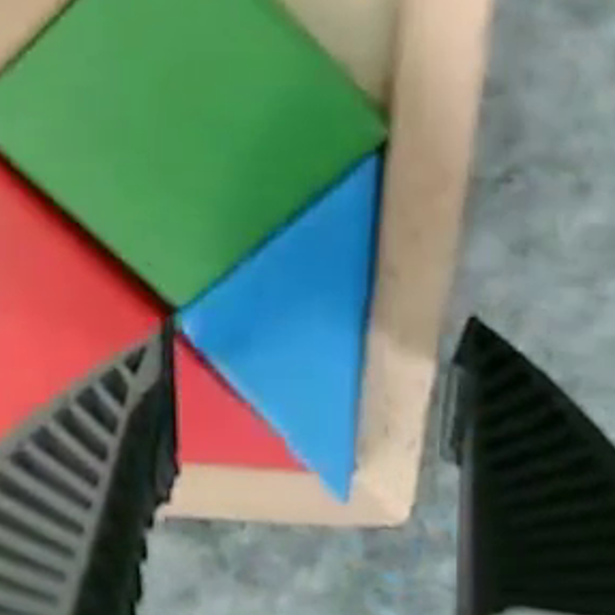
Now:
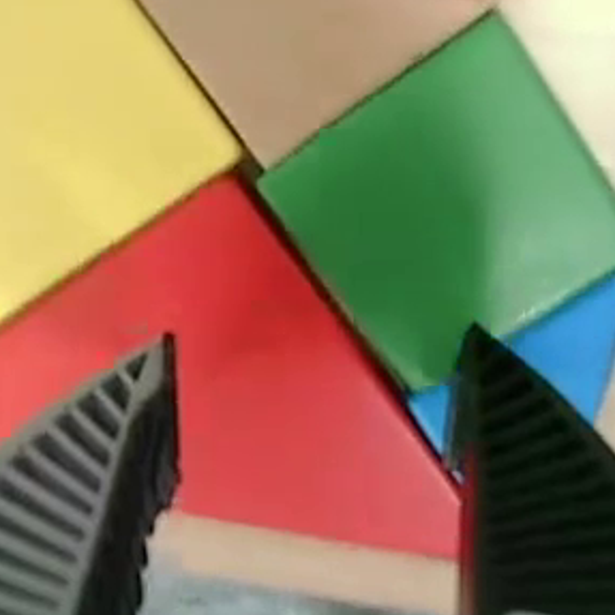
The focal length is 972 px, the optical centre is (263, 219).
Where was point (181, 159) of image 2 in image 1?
out of view
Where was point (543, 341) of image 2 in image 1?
[301, 242]
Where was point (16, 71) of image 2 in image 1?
out of view
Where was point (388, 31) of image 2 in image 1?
out of view
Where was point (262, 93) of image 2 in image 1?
out of view
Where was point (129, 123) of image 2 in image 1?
out of view
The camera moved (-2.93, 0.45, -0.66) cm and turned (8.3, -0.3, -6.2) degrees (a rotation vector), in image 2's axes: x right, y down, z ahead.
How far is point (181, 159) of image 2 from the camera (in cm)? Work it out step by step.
Same point in image 1: out of view, so can't triangulate
Estimated depth ~ 10.9 cm
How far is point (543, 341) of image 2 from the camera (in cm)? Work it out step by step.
Same point in image 1: (301, 242)
Lens distortion: small
With the camera's turn undone = (301, 242) rotated by (-8.3, 0.3, 6.2) degrees = (296, 388)
Parallax in x = 296 - 543 = -247 px
Pixels from centre = 296 - 263 = 33 px
Depth = (focal length * move right - pixels from centre * move ahead) / parallax = (972 * (-2.93) - 33 * (-0.66)) / (-247) = (-2847.96 - (-21.78)) / (-247) = -2826.18 / (-247) = 11.4 cm
